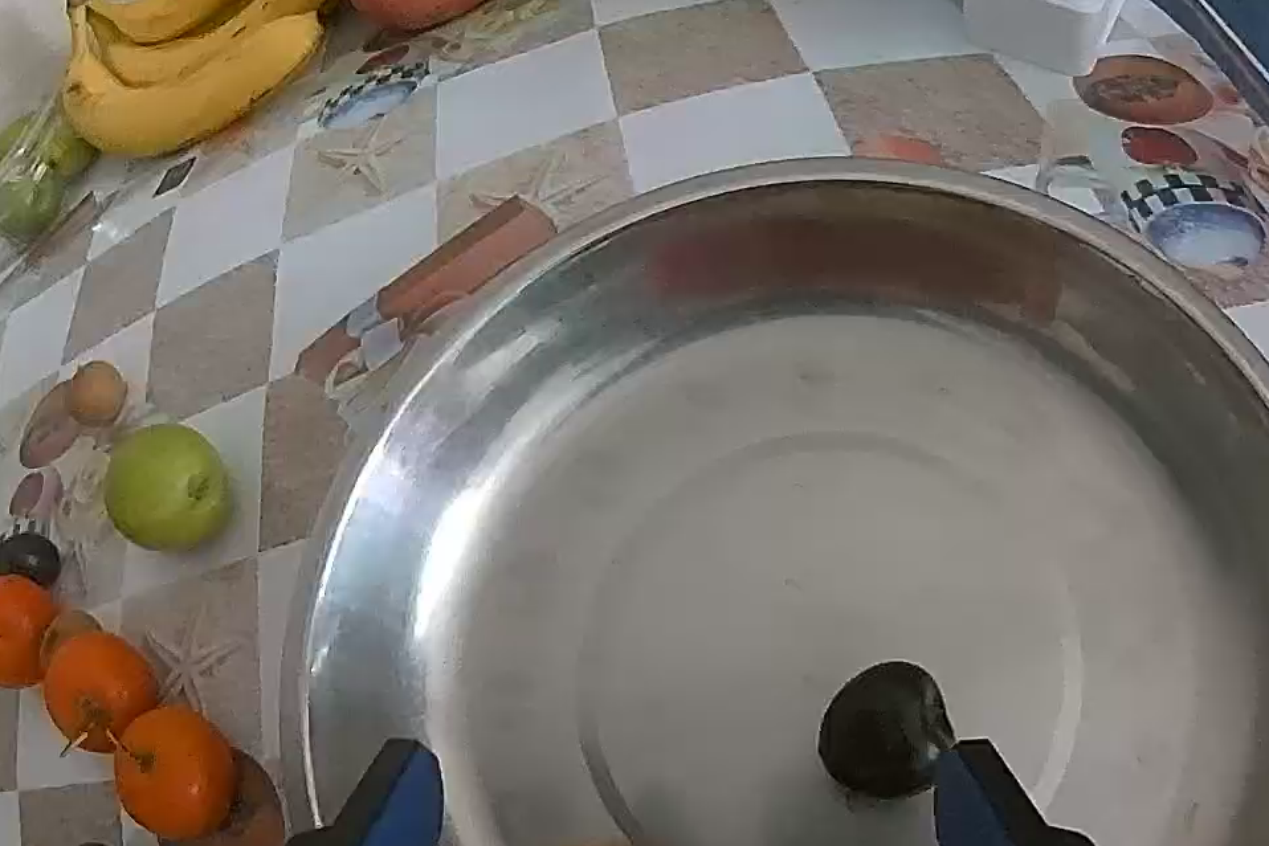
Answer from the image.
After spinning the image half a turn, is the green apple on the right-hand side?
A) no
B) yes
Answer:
B) yes
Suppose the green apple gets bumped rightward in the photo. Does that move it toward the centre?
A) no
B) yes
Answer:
B) yes
